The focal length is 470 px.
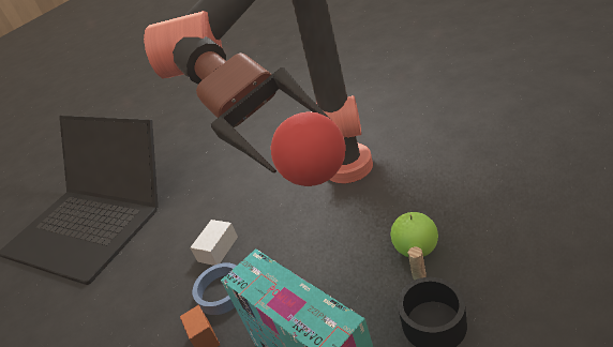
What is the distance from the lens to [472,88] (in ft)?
3.851

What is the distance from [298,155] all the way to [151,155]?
0.682 meters

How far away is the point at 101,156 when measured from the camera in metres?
1.152

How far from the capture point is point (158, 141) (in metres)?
1.365

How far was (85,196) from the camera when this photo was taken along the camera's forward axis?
47.45 inches

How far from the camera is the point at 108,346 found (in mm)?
823

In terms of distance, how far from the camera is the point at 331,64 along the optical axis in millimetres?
892

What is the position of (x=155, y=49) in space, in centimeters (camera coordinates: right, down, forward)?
(-21.5, -17.7, 66.3)

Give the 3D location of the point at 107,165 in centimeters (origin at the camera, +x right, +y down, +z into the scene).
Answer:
(-48.7, -2.1, 114.6)

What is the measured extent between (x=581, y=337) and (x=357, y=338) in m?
0.313

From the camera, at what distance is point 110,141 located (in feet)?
3.688

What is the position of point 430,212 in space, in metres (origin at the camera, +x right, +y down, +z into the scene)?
(0.226, 0.070, 0.883)

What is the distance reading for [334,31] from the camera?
168.9 centimetres

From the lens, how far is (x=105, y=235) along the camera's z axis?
1.053 m
